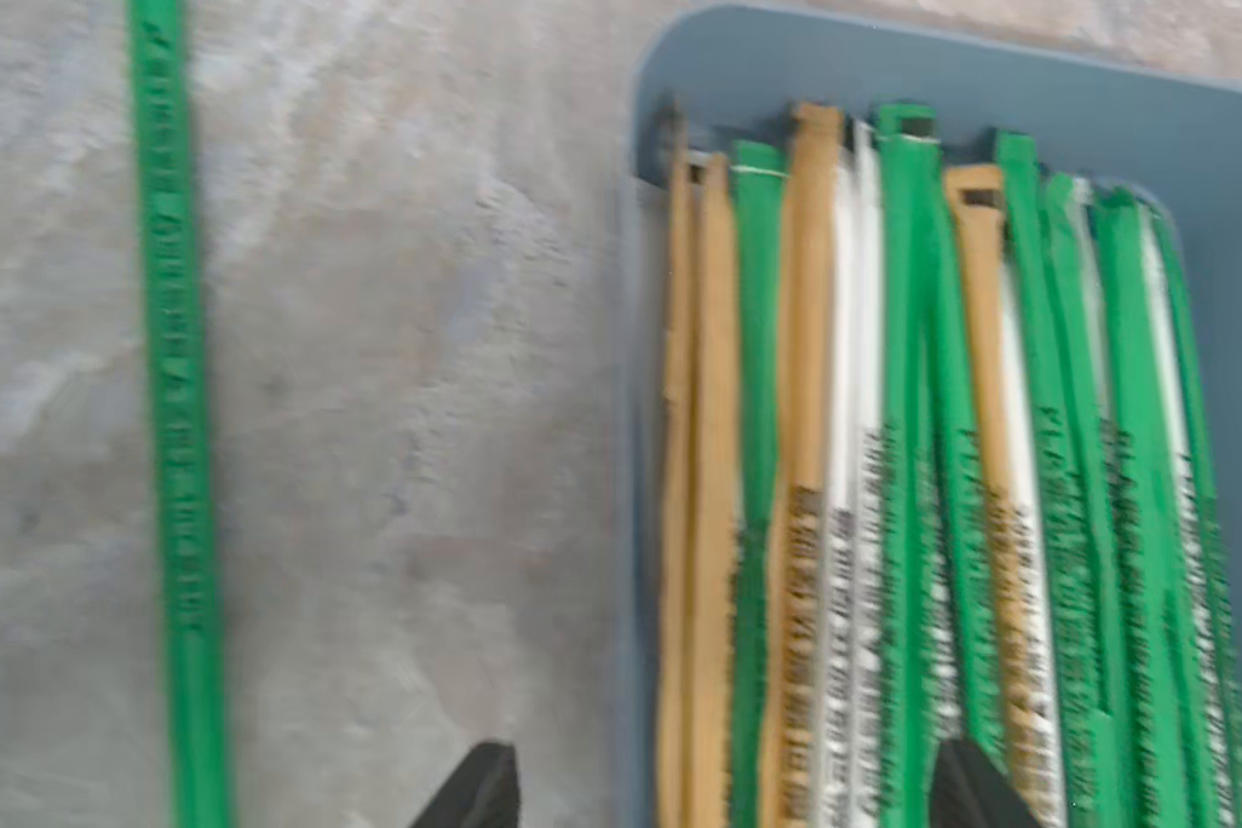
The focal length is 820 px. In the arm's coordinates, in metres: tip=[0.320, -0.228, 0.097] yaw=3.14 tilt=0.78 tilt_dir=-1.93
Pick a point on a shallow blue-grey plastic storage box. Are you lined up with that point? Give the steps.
Shallow blue-grey plastic storage box: pixel (1186, 137)
Where the gripper would land if it went straight down: (608, 665)
Error right in the picture ≈ 0.150 m
Error up in the picture ≈ 0.121 m
Picture right, in the arm's axes = (cos(yaw), sin(yaw)) = (cos(3.14), sin(3.14)) = (-1.000, 0.002)
Picture up, in the arm's axes = (-sin(yaw), cos(yaw)) = (-0.002, -1.000)
Move = error right × picture right + error up × picture up = 0.150 × (-1.000, 0.002) + 0.121 × (-0.002, -1.000) = (-0.150, -0.121) m
Target = tip + move = (0.320, -0.228) + (-0.150, -0.121) = (0.170, -0.349) m
Length of the move = √((-0.150)² + (-0.121)²) = 0.193 m
Lined up (within 0.02 m)? 0.193 ≥ 0.02, so no
